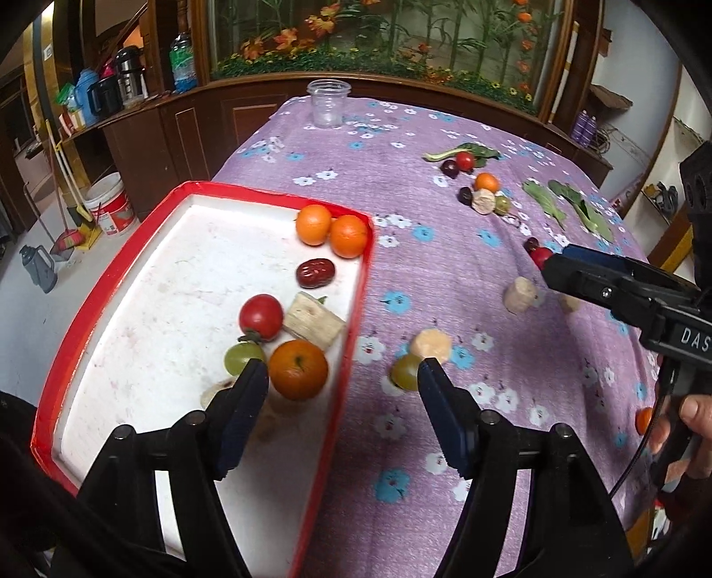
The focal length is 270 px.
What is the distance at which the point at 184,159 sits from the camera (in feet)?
3.75

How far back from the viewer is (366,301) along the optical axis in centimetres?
21.9

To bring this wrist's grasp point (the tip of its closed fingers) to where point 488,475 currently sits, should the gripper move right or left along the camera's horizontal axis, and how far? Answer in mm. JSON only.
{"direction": "right", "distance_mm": 36}

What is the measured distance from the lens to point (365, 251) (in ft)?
0.74

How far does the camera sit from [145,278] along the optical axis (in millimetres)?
198

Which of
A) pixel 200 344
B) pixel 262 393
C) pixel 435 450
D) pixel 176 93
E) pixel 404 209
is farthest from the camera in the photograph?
pixel 176 93

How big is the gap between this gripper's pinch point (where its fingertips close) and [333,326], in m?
0.04

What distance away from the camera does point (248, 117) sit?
1095mm

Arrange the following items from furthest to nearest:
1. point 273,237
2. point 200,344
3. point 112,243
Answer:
point 112,243, point 273,237, point 200,344

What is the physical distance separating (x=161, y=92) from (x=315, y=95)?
3.966 feet

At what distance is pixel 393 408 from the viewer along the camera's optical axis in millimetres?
168

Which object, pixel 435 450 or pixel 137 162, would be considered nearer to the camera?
pixel 435 450

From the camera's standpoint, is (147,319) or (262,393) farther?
(147,319)

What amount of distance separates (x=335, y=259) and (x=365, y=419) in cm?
13.4

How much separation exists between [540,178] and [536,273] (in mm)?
356

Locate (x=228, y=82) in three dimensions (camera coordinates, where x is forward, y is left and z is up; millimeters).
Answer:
(919, 529, 973)

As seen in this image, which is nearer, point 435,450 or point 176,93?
point 435,450

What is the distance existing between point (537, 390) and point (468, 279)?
0.12 metres

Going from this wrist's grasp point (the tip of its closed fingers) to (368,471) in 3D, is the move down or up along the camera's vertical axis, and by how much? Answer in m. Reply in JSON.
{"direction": "down", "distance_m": 0.076}

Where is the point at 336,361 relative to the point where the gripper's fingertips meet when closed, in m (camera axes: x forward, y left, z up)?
(0.044, 0.004, -0.011)

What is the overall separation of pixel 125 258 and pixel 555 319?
0.41m

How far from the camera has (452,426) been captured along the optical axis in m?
0.07

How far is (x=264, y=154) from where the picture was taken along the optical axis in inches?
13.57

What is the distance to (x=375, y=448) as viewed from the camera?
0.15 m

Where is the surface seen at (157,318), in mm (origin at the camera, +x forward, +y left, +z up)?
(178, 144, -21)

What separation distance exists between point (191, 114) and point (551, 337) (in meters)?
1.53

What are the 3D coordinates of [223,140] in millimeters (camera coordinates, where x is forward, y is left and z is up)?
(1185, 626, 791)
